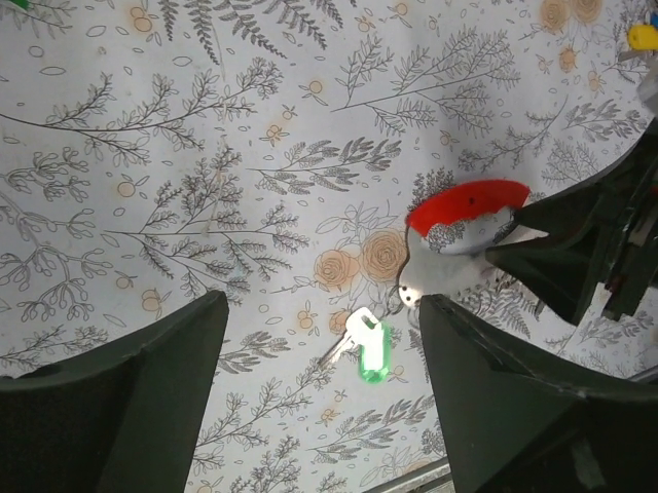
- Tell me the distance from the viewpoint to the spot at pixel (484,110).
[1] 0.31 meters
[2] 0.16 meters
- [1]
- Does the gap between the lens and the spot at pixel (482,65) exceed 0.16 meters?
[1] Yes
[2] No
- [1]
- Of the spot at pixel (339,165) and the spot at pixel (402,460), which lies nearer to the camera?
[1] the spot at pixel (339,165)
[2] the spot at pixel (402,460)
- [1]
- the depth at the spot at pixel (312,301)?
[1] 2.20 meters
[2] 0.55 meters
[3] 0.28 meters
[4] 1.10 meters
- [3]
